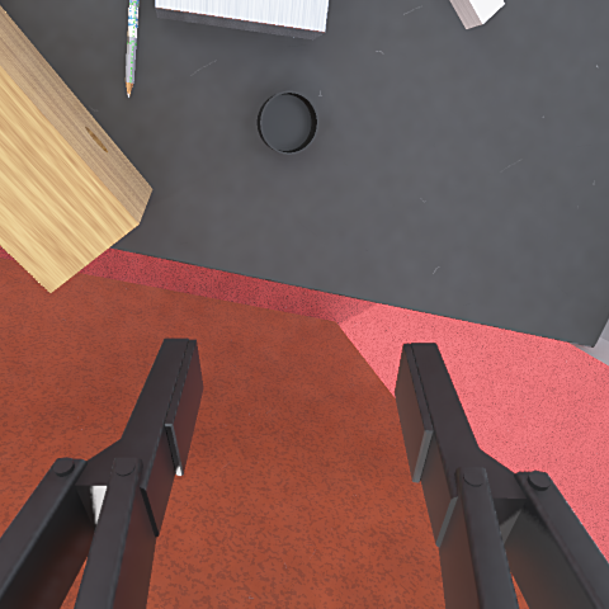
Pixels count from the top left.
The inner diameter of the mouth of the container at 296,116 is 4.9cm.
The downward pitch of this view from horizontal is 65°.
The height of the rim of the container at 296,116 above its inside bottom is 1.8cm.
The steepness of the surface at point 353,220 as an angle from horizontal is 0°.
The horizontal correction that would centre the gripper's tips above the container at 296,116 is 9.6cm.
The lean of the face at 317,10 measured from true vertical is 90°.
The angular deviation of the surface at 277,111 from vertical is 90°.
